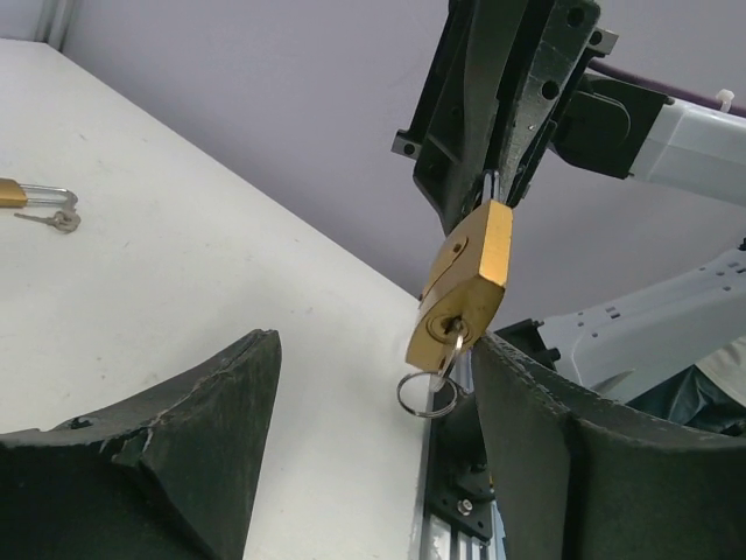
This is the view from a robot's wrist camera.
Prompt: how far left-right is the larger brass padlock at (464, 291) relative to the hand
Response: 25 mm to the right.

